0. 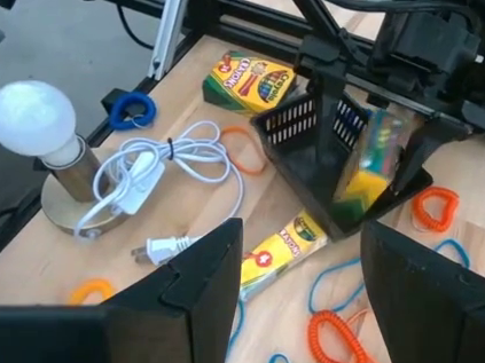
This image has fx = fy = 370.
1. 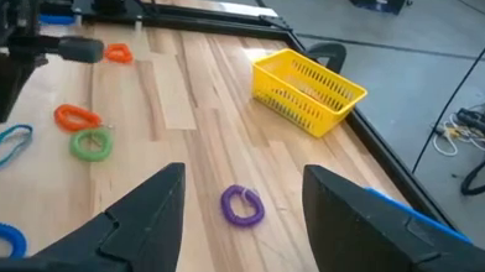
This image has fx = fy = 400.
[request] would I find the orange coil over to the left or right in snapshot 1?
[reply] left
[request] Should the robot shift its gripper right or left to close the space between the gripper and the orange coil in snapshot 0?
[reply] right
